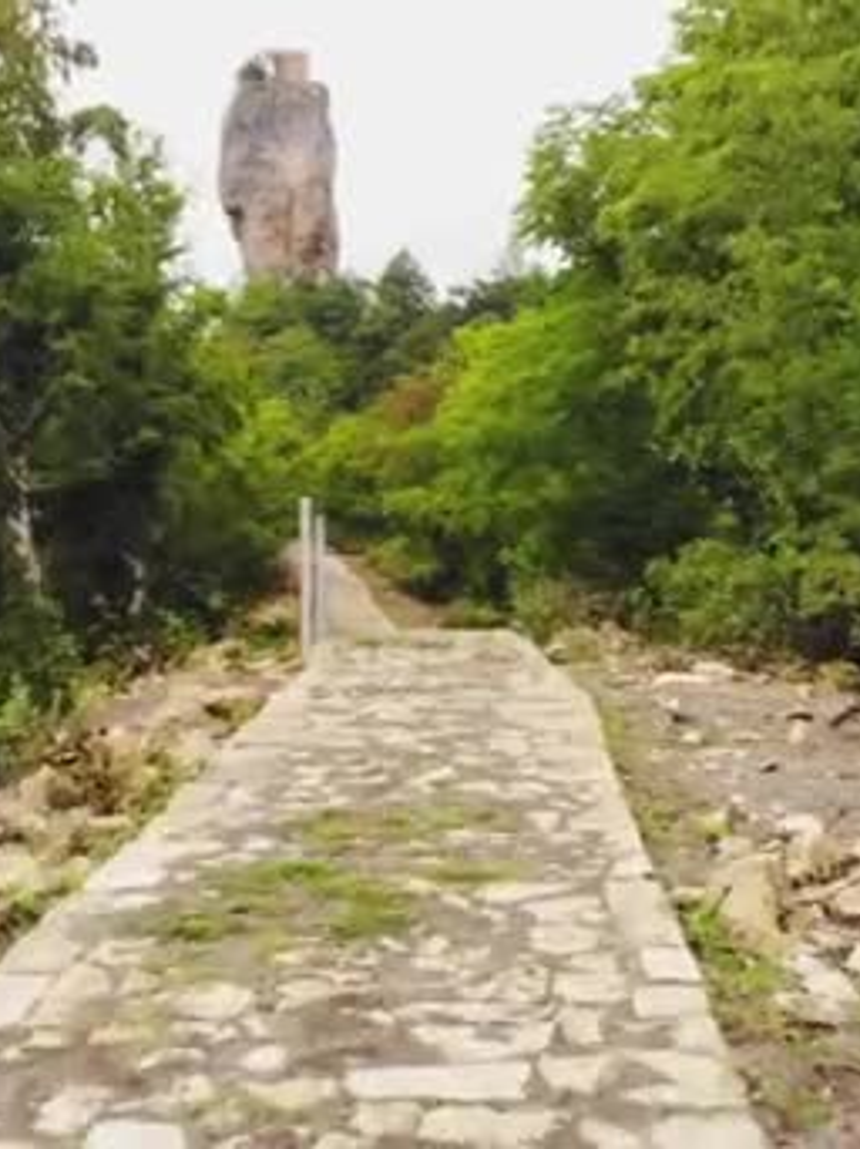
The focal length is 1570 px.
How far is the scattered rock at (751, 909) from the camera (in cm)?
476.6
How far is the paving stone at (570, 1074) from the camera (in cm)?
346.1
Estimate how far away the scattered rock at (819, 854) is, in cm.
539.8
